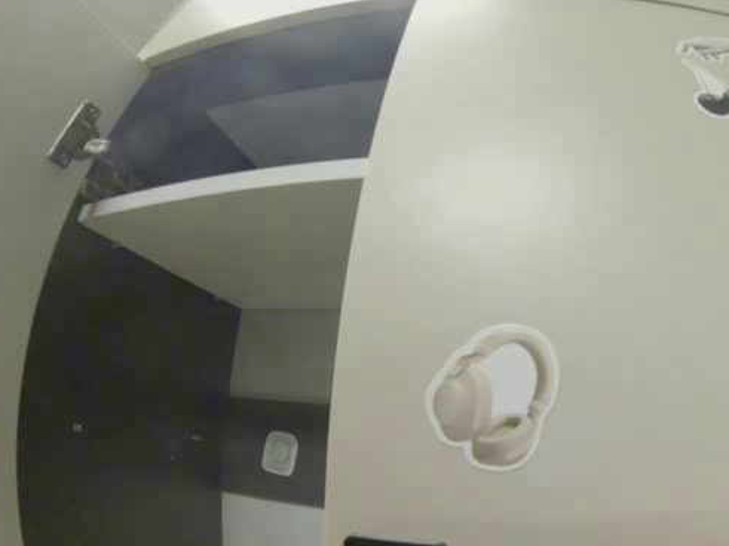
Q: What is the distance between the camera and pixel <293, 252>?
A: Around 383 millimetres.
Q: Tell me the distance from the viewpoint to pixel <205, 540>.
A: Around 431 millimetres.
Q: Depth reading at pixel <275, 512>?
A: Around 456 millimetres.
Q: Which one is closer to the lens, pixel <325, 24> or pixel <196, 459>, in this image?
A: Pixel <325, 24>.
Q: How far away does pixel <201, 439> sit from the point where this was shot?
A: Around 464 millimetres.
Q: What distance separates pixel <260, 432> from the camera?
A: Around 494 millimetres.
